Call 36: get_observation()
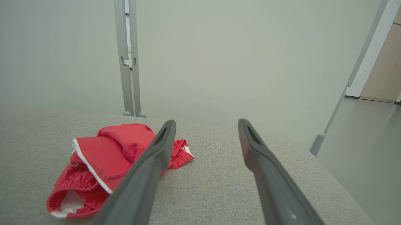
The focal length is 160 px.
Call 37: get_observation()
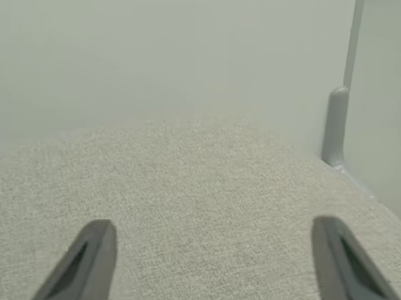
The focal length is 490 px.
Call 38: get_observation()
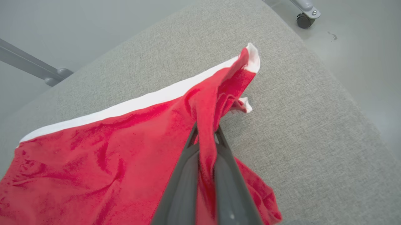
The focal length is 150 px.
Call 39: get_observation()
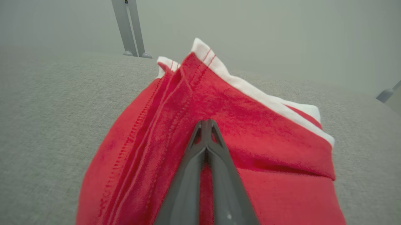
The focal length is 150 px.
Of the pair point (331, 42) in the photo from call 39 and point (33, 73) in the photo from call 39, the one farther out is point (331, 42) in the photo from call 39.
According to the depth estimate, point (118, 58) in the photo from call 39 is 0.281 m from the camera.
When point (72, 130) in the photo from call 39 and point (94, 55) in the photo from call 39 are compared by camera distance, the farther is point (94, 55) in the photo from call 39.
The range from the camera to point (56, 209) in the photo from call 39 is 0.103 m.
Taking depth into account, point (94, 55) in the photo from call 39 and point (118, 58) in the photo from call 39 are 0.047 m apart.
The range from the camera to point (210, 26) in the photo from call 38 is 0.252 m.
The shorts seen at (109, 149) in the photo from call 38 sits 0.212 m from the camera.
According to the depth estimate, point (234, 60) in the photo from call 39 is 0.564 m from the camera.
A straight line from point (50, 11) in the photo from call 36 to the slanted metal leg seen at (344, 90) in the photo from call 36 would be 1.341 m long.
